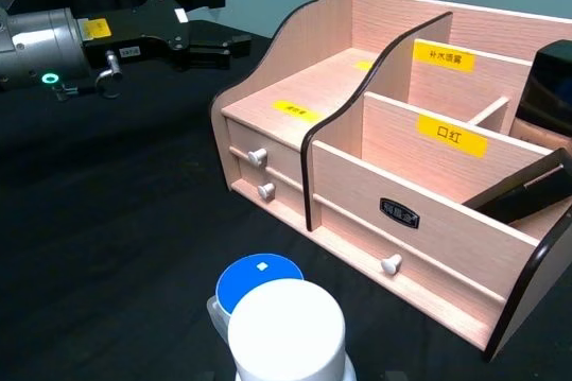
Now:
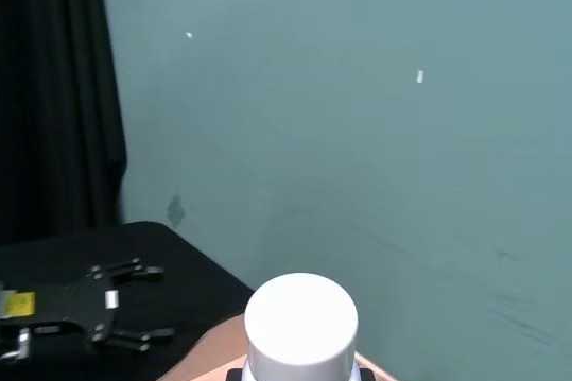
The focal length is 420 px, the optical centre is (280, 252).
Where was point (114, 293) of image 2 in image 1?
[181, 11]
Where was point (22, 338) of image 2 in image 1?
[110, 57]
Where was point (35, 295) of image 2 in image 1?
[107, 21]
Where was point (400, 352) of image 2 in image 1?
hidden
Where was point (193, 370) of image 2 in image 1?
[278, 69]
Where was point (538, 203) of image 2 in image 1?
out of view
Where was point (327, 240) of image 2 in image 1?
out of view
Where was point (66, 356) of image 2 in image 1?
[150, 123]
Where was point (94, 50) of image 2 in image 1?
out of view
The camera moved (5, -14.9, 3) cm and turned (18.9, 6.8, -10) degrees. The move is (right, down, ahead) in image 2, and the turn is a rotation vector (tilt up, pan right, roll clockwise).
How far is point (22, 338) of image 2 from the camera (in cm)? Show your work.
In image 1: (110, 57)
Lens distortion: small
Corrected for the turn = (110, 57) rotated by (-18.9, -6.8, 10) degrees = (93, 173)
Disparity in y = 173 − 338 = -165 px
Pixels from centre = 173 − 252 = -79 px
Depth = (focal length × move down − pixels from centre × move ahead) ÷ disparity = (420 × (-14.9) − (-79) × 3) ÷ (-165) = (-6258 − (-237)) ÷ (-165) = -6021 ÷ (-165) = 36.5 cm
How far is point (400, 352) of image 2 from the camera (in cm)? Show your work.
In image 1: hidden, so can't triangulate
Depth ≈ 51.1 cm
